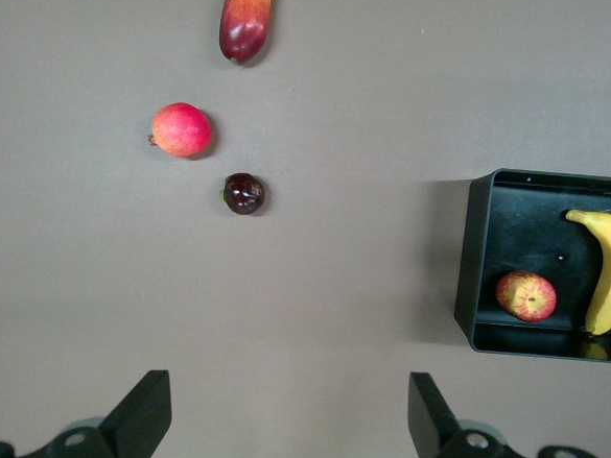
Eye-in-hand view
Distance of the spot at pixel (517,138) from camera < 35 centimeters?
No.
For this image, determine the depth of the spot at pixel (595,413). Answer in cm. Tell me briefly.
The distance between the lens and the spot at pixel (595,413) is 62.7 centimeters.
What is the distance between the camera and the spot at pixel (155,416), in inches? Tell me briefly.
The spot at pixel (155,416) appears at a camera distance of 5.4 inches.
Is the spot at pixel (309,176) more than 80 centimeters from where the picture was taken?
No.
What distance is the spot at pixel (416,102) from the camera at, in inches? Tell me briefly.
The range from the camera to the spot at pixel (416,102) is 23.6 inches.
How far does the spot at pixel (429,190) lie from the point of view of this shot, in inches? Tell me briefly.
The distance between the lens and the spot at pixel (429,190) is 24.0 inches.
